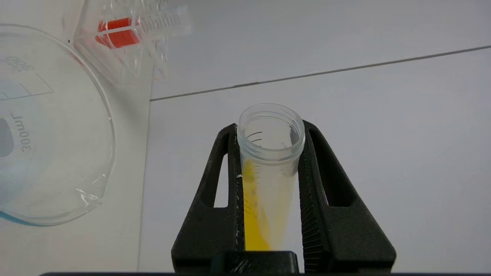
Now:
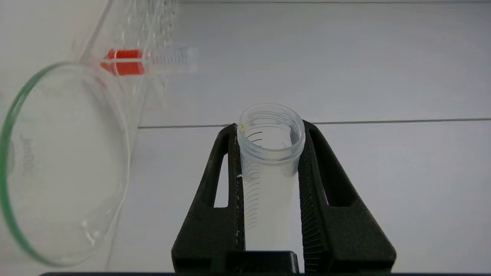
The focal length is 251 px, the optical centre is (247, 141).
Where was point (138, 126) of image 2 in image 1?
[150, 99]
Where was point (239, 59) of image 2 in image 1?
[242, 14]
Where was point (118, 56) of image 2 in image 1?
[110, 27]
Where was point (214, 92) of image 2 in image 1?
[220, 53]
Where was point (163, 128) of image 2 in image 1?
[173, 97]
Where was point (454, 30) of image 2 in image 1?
out of view
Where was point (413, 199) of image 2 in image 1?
[441, 142]
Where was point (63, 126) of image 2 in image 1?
[69, 105]
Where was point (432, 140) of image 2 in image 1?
[465, 74]
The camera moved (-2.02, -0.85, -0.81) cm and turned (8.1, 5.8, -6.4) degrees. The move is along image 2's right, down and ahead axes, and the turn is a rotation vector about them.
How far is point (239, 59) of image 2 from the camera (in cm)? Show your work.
In image 1: (242, 14)
Lens distortion: small
Without the rotation = (242, 14) rotated by (-8.1, -5.8, 6.4) degrees = (229, 54)
Disparity in x = 229 - 239 = -10 px
Pixels from centre = 229 - 247 = -18 px
Depth = (focal length × move right - pixels from centre × move ahead) / disparity = (251 × (-2.02) - (-18) × (-0.81)) / (-10) = (-507.02 - 14.58) / (-10) = -521.6 / (-10) = 52.2 cm
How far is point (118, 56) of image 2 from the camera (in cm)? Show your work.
In image 1: (110, 27)
Lens distortion: small
Without the rotation = (110, 27) rotated by (-8.1, -5.8, 6.4) degrees = (96, 47)
Disparity in x = 96 - 118 = -22 px
Pixels from centre = 96 - 247 = -151 px
Depth = (focal length × move right - pixels from centre × move ahead) / disparity = (251 × (-2.02) - (-151) × (-0.81)) / (-22) = (-507.02 - 122.31) / (-22) = -629.33 / (-22) = 28.6 cm
